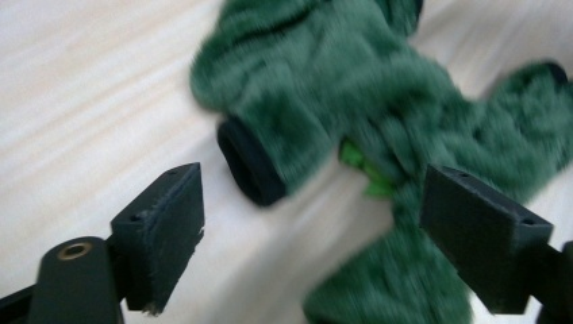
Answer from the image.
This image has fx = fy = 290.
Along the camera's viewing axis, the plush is six inches out.
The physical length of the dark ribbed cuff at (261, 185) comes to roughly two inches.
